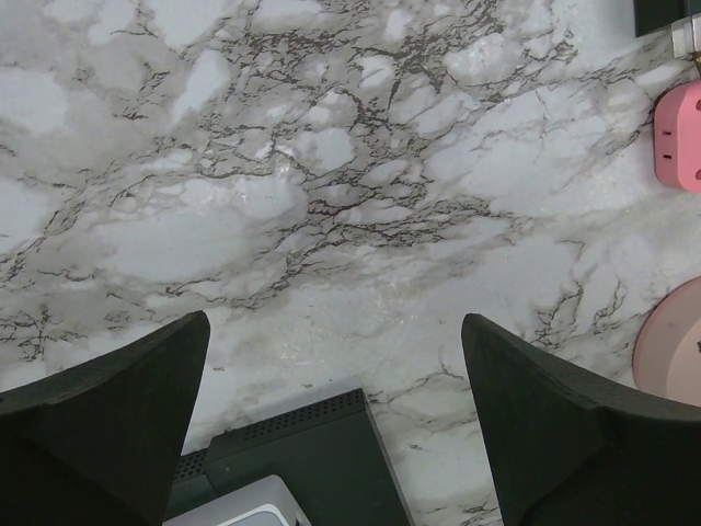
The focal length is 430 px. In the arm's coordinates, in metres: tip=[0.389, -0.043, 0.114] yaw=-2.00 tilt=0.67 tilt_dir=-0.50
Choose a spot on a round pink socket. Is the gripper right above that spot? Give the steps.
Round pink socket: pixel (668, 347)
Spot straight below the gripper: (332, 266)
Gap right in the image ~ 0.192 m
Gap up in the image ~ -0.046 m
Image right, in the arm's axes = (cos(yaw), sin(yaw)) = (cos(-2.00), sin(-2.00)) = (-0.416, -0.909)
Image up, in the arm's axes = (-sin(yaw), cos(yaw)) = (0.909, -0.416)
Move = gap right * image right + gap up * image up = 0.192 * (-0.416, -0.909) + (-0.046) * (0.909, -0.416) = (-0.122, -0.155) m
New position = tip + move = (0.389, -0.043) + (-0.122, -0.155) = (0.267, -0.198) m
Distance to move = sqrt((-0.122)**2 + (-0.155)**2) = 0.197 m
Lined up (within 0.02 m)? 0.197 >= 0.02, so no
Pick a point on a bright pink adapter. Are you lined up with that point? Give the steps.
Bright pink adapter: pixel (677, 114)
Spot straight below the gripper: (332, 266)
Gap right in the image ~ 0.175 m
Gap up in the image ~ 0.080 m
Image right, in the arm's axes = (cos(yaw), sin(yaw)) = (cos(-2.00), sin(-2.00)) = (-0.416, -0.909)
Image up, in the arm's axes = (-sin(yaw), cos(yaw)) = (0.909, -0.416)
Move = gap right * image right + gap up * image up = 0.175 * (-0.416, -0.909) + 0.080 * (0.909, -0.416) = (0.000, -0.192) m
New position = tip + move = (0.389, -0.043) + (0.000, -0.192) = (0.389, -0.235) m
Distance to move = sqrt(0.000**2 + (-0.192)**2) = 0.192 m
Lined up (within 0.02 m)? 0.192 >= 0.02, so no
